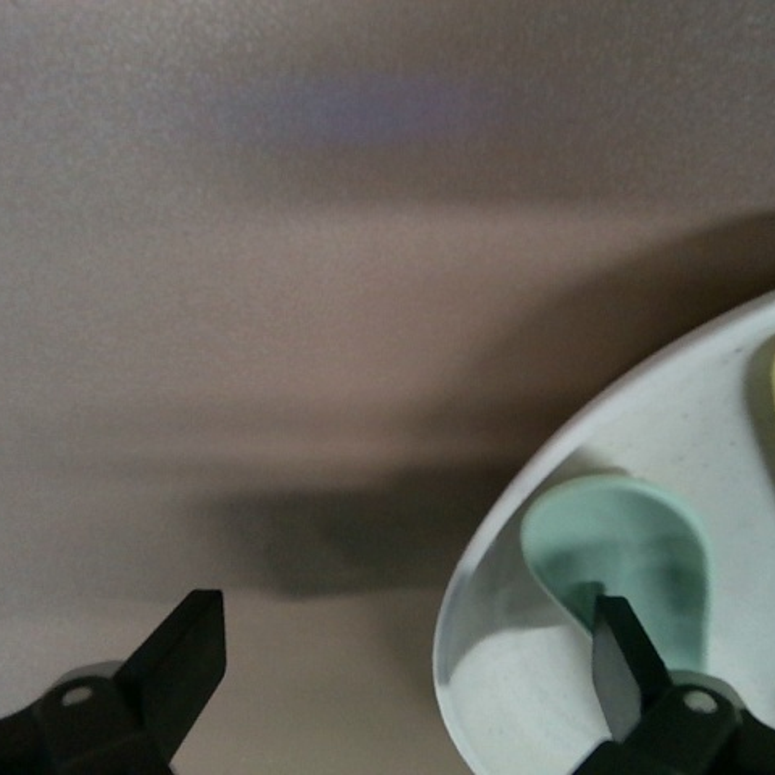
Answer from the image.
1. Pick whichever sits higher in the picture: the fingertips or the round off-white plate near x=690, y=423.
In the picture, the round off-white plate near x=690, y=423 appears higher than the fingertips.
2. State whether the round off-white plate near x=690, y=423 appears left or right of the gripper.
Right, as far as I can tell.
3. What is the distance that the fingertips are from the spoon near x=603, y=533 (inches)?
It measures 2.4 in.
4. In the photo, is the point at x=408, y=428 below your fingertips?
No.
